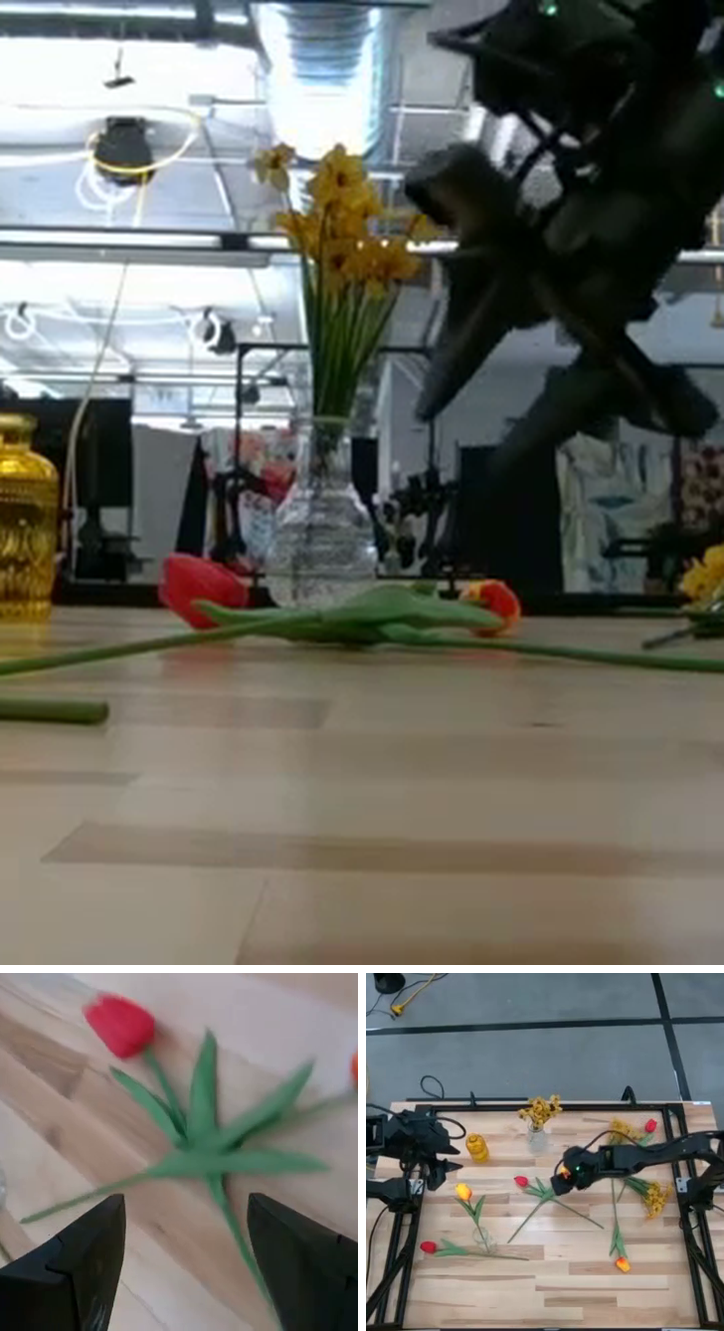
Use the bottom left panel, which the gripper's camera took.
1. Under 30 centimeters from my fingertips to the red tulip at [119, 1022]? Write 1 for yes and 0 for no.
1
